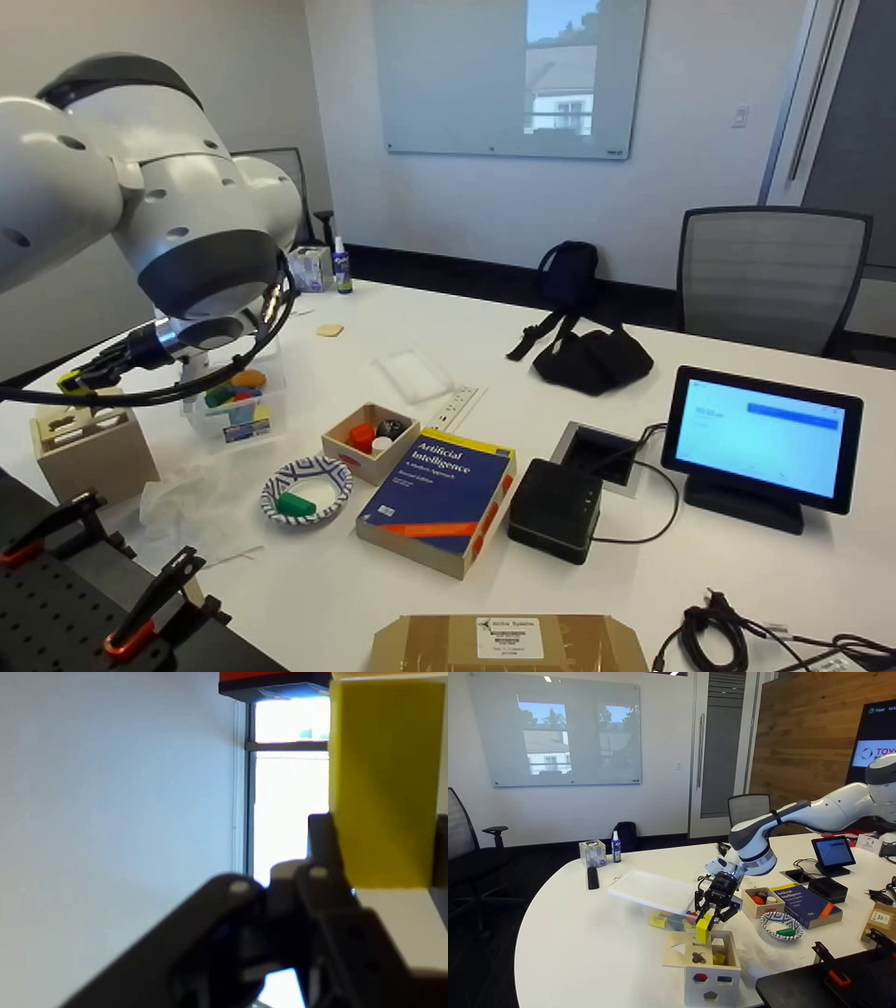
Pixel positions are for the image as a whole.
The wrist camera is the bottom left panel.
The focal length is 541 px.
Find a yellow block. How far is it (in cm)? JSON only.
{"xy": [387, 775], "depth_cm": 15.7}
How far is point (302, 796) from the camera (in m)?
2.630
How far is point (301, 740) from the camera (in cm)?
253.8
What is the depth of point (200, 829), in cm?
260.4
